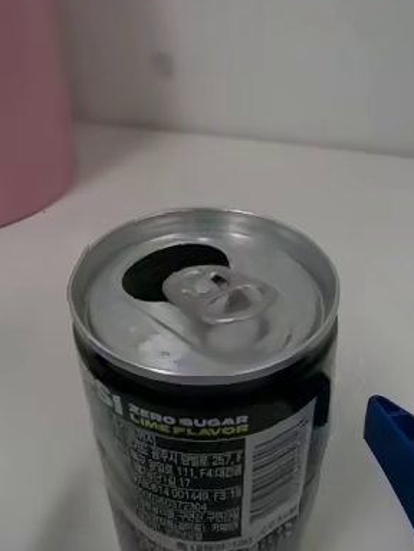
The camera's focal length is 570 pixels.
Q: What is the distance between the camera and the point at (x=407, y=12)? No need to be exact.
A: The camera is 32 centimetres from the point at (x=407, y=12).
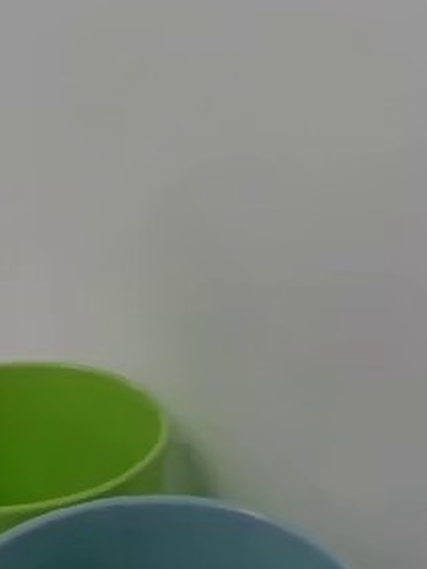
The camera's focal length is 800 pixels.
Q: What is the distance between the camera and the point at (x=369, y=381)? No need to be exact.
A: The camera is 32 centimetres from the point at (x=369, y=381).
